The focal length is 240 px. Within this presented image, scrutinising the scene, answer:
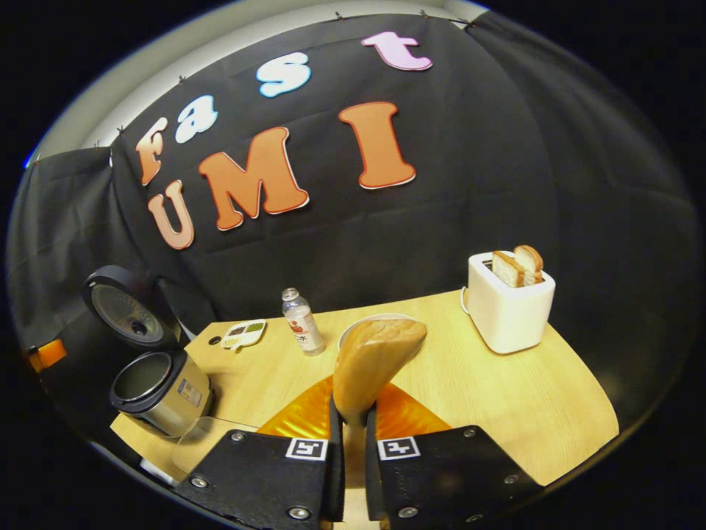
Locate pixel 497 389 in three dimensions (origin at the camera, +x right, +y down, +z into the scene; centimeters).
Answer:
(24.7, 23.9, 29.1)

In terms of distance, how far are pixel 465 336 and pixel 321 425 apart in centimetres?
47.8

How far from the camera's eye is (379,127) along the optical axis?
0.550 metres

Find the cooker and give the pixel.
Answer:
(157, 383)

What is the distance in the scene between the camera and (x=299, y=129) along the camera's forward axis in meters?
0.574

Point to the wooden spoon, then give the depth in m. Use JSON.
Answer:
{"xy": [373, 357], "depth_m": 0.083}

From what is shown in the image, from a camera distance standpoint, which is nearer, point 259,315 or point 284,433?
point 284,433

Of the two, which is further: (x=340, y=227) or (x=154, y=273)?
(x=154, y=273)

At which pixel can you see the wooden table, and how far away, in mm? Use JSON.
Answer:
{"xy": [524, 397], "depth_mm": 245}

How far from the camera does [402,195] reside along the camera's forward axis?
0.620m

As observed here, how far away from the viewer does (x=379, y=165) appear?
1.954 ft

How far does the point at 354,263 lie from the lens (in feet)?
2.362

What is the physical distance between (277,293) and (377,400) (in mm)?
761

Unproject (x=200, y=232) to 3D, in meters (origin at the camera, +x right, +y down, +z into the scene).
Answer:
(-0.578, -0.140, 0.753)

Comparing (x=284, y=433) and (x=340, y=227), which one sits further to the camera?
(x=340, y=227)

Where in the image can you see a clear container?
[208, 442]

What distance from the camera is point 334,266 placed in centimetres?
73.3

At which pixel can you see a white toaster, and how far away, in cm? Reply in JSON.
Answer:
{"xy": [510, 302], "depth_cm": 31.7}

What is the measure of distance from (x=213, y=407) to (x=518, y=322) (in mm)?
668

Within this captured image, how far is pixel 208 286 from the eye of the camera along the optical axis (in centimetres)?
85.2

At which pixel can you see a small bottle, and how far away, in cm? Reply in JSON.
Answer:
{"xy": [302, 322], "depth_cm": 51.5}

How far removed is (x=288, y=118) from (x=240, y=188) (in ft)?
0.977

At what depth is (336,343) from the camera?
0.575 m
